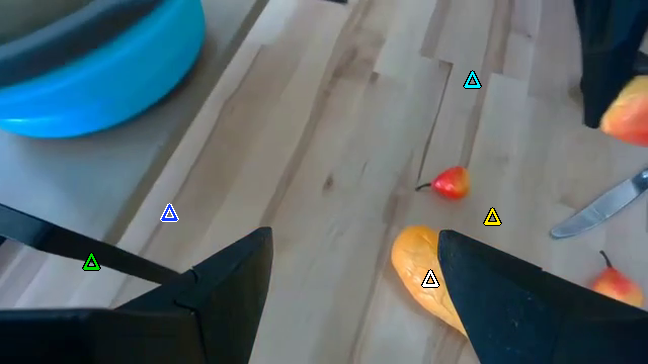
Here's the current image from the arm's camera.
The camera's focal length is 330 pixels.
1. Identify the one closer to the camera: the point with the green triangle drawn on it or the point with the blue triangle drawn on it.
The point with the green triangle drawn on it.
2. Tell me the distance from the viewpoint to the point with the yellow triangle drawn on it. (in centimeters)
30.9 cm.
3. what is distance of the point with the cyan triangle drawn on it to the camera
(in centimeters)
37.8 cm.
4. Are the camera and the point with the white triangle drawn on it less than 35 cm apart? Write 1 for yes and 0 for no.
1
